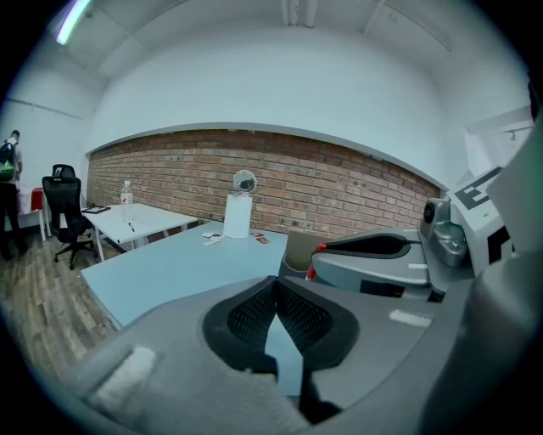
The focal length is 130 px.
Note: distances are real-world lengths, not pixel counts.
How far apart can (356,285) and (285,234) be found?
2.421 ft

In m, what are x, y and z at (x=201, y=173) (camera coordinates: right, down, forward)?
(-0.514, -0.305, 0.829)

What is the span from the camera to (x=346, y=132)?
61.6cm

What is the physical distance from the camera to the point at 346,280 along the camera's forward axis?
8.8cm

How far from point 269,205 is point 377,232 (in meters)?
0.737

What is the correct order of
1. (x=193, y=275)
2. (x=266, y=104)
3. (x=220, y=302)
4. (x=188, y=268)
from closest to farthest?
(x=220, y=302), (x=193, y=275), (x=188, y=268), (x=266, y=104)

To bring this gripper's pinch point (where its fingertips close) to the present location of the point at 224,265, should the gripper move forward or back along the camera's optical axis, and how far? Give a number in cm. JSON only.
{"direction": "forward", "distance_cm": 26.1}

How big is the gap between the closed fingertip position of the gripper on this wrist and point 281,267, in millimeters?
171

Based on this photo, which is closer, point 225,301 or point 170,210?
point 225,301

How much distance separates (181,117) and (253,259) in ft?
3.455

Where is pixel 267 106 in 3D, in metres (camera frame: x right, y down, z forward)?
(-0.031, -0.653, 0.628)

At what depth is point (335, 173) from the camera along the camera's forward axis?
776mm

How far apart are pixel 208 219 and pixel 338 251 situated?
36.26 inches

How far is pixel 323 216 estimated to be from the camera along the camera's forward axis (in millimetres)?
812

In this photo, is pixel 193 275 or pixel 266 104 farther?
pixel 266 104

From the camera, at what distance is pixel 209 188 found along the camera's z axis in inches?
32.99

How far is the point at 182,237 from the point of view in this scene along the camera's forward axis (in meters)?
0.487

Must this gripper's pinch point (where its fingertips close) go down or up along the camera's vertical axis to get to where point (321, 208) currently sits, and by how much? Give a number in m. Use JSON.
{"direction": "up", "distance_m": 0.102}

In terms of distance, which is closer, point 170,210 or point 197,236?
point 197,236

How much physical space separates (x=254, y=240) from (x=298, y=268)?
0.353 m

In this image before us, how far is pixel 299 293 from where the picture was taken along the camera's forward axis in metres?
0.074

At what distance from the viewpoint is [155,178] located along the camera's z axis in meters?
0.857

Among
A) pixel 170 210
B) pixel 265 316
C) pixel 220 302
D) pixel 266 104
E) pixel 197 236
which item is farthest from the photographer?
pixel 170 210

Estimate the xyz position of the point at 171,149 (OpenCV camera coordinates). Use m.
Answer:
(-0.829, -0.549, 0.819)

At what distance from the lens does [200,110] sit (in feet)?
2.131

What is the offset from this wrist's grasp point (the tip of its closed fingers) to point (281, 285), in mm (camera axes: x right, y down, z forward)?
(-1, 2, -16)

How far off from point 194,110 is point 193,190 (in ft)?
1.907
